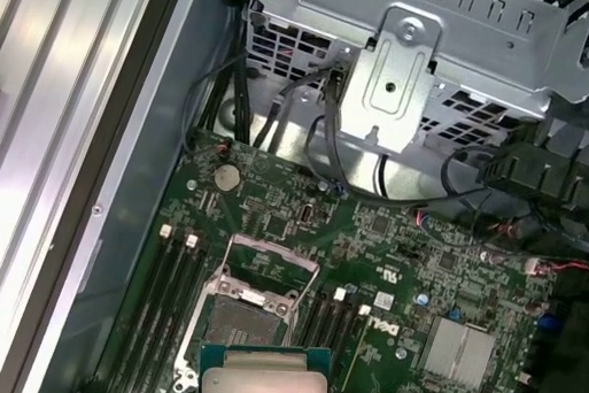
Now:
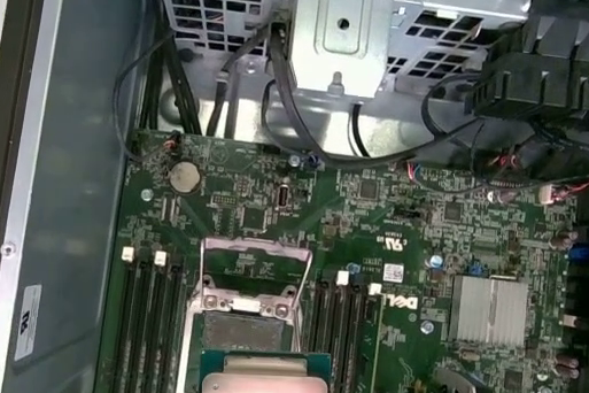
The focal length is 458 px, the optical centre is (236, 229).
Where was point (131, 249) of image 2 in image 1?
[169, 228]
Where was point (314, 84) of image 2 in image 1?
[354, 131]
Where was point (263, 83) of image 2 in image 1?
[312, 114]
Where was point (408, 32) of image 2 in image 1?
[444, 103]
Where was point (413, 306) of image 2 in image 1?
[394, 332]
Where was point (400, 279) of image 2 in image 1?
[388, 307]
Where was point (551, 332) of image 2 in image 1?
[506, 384]
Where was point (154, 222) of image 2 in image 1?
[192, 209]
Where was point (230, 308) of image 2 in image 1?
[239, 297]
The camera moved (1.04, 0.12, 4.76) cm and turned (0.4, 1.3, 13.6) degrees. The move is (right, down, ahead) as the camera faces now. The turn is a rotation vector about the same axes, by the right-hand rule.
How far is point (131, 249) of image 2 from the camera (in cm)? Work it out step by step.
In image 1: (169, 228)
Lens distortion: small
Corrected for the turn = (169, 228) rotated by (-0.4, -1.3, -13.6) degrees = (160, 248)
Disparity in x = 160 - 131 = 29 px
Pixels from centre = 160 - 236 = -76 px
Depth = (focal length * move right - pixels from centre * move ahead) / disparity = (458 * 1.04 - (-76) * 4.76) / 29 = (476.32 - (-361.76)) / 29 = 838.08 / 29 = 28.9 cm
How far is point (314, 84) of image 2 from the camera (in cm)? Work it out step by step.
In image 1: (354, 131)
Lens distortion: small
Corrected for the turn = (354, 131) rotated by (-0.4, -1.3, -13.6) degrees = (317, 111)
Disparity in y = 111 - 84 = 27 px
Pixels from centre = 111 - 229 = -118 px
Depth = (focal length * move down - pixels from centre * move ahead) / disparity = (458 * 0.12 - (-118) * 4.76) / 27 = (54.96 - (-561.68)) / 27 = 616.64 / 27 = 22.8 cm
